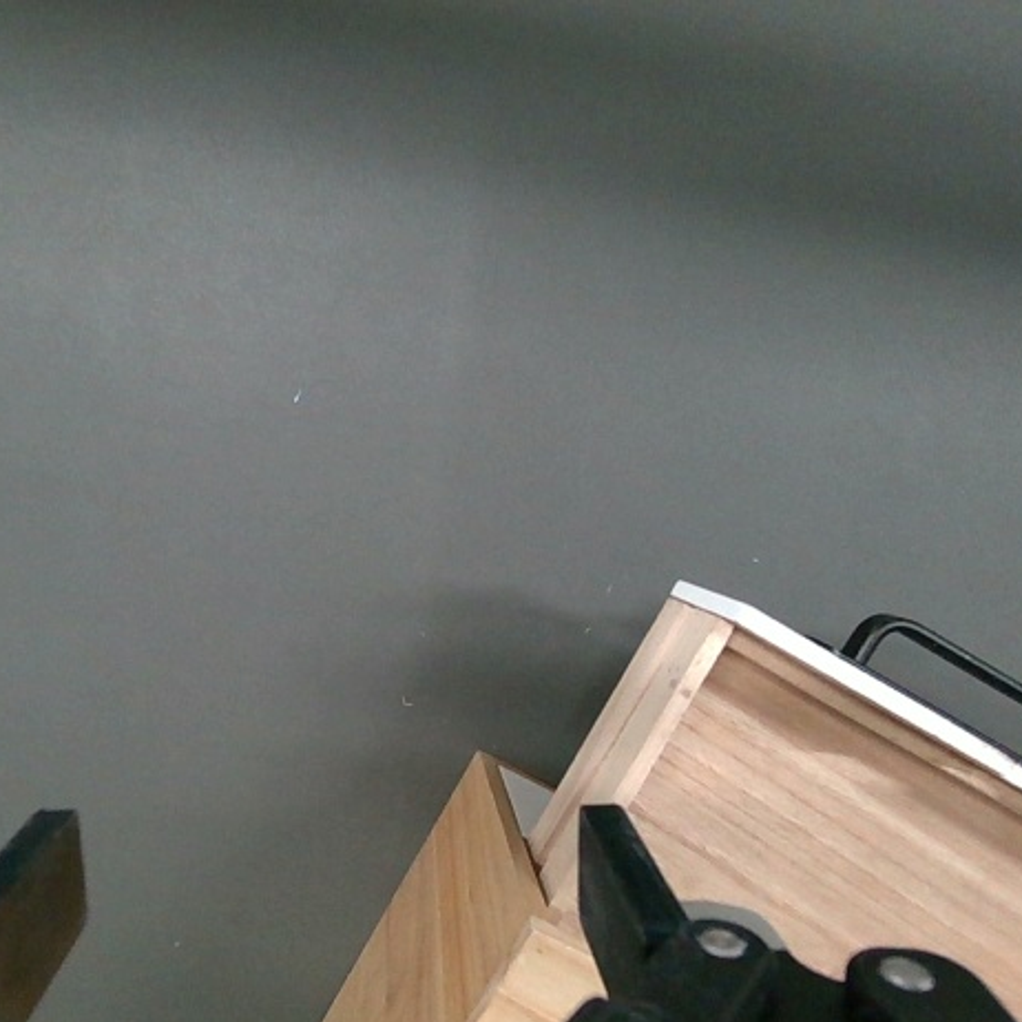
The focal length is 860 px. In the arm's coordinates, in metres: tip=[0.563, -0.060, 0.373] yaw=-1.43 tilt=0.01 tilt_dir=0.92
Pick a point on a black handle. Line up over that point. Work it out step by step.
Black handle: pixel (874, 629)
Going straight down, the gripper lands at: (375, 589)
Error right in the image ≈ 0.231 m
Error up in the image ≈ 0.000 m
Image right, in the arm's axes = (cos(yaw), sin(yaw)) = (cos(-1.43), sin(-1.43)) = (0.140, -0.990)
Image up, in the arm's axes = (-sin(yaw), cos(yaw)) = (0.990, 0.140)
Move = error right × image right + error up × image up = 0.231 × (0.140, -0.990) + 0.000 × (0.990, 0.140) = (0.032, -0.229) m
Target = tip + move = (0.563, -0.060) + (0.032, -0.229) = (0.595, -0.289) m
Length of the move = √(0.032² + (-0.229)²) = 0.231 m
Lined up before moving (within 0.02 m)? 0.231 ≥ 0.02, so no
